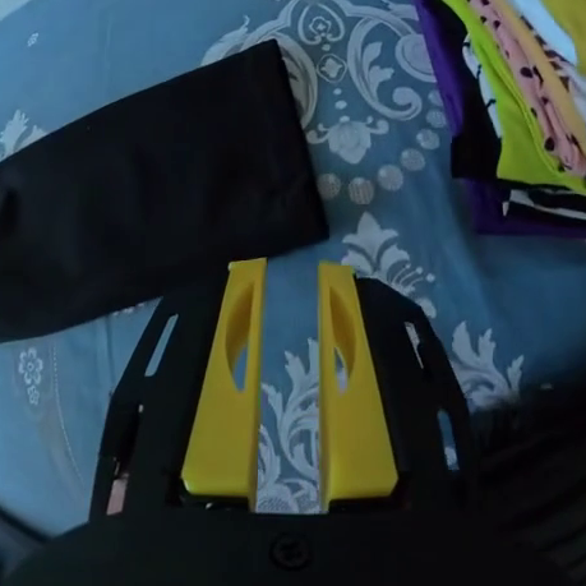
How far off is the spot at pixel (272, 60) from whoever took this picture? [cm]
roughly 25.8 centimetres
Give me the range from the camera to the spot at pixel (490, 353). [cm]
roughly 21.0 centimetres
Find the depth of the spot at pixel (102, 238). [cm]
roughly 27.0 centimetres
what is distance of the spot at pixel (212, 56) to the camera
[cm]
roughly 27.8 centimetres
